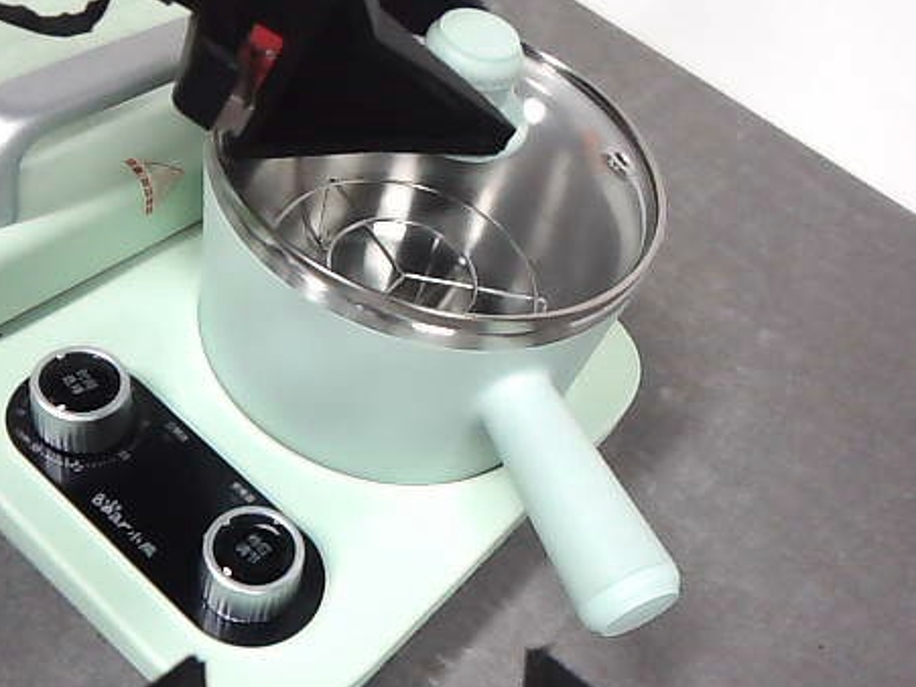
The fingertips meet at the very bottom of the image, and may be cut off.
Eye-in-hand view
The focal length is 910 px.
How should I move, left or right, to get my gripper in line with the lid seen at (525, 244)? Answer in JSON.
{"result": "right"}
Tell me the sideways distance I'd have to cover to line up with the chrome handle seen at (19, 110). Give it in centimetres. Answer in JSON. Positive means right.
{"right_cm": -12}
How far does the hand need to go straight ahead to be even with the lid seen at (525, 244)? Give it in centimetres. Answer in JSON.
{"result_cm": 26}
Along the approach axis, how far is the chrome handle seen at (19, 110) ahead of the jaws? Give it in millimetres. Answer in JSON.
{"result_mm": 225}
